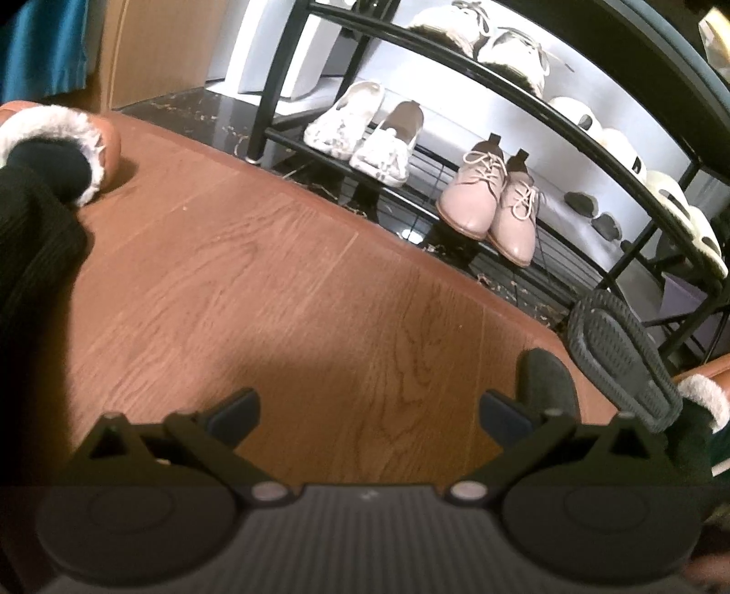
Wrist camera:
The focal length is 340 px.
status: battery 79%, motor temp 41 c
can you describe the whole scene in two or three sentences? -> a black metal rack holds pairs of light-coloured shoes, including pink lace-ups, above a brown wood-grain floor. a dark slipper lies sole-out near the right side, and someone in dark legwear and fluffy-trimmed brown footwear is partly in view. there's a bit of blue-green fabric in the top left corner.
Range to the upturned sole near (619, 357)? [metres] Number only. -> 0.384
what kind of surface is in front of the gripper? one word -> floor
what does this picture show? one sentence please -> a black gripper is held over a brown wood-look floor, facing a black rack with several pairs of shoes on it.
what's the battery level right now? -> it's at 79%
How far is the upturned sole near (619, 357) located from the spot at (542, 358)? [metres] Number only. -> 0.150
